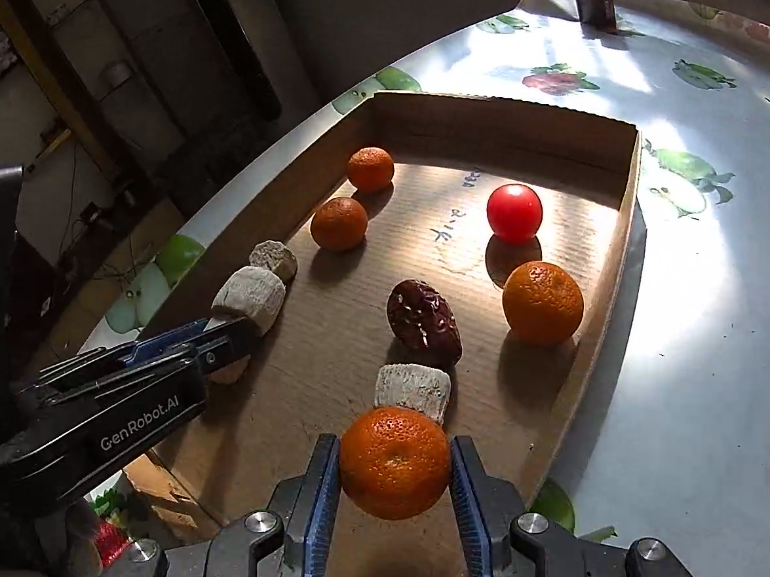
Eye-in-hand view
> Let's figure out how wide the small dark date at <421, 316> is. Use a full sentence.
A gripper closing on the small dark date at <421, 316> needs an opening of about 2.4 cm.
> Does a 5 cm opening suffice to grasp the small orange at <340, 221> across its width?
yes
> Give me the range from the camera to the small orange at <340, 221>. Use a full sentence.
From the viewpoint of this photo, the small orange at <340, 221> is 21.5 cm away.
